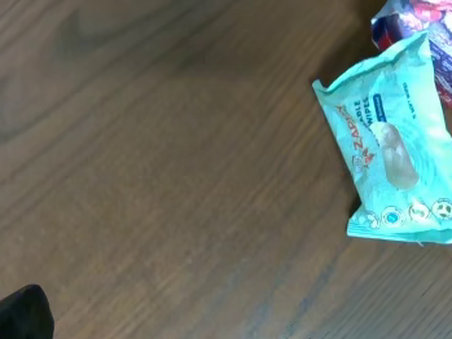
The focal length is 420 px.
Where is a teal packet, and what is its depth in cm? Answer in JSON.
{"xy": [381, 102], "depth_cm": 25.1}
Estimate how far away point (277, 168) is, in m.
0.292
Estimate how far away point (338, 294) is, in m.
0.277
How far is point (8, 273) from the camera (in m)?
0.304
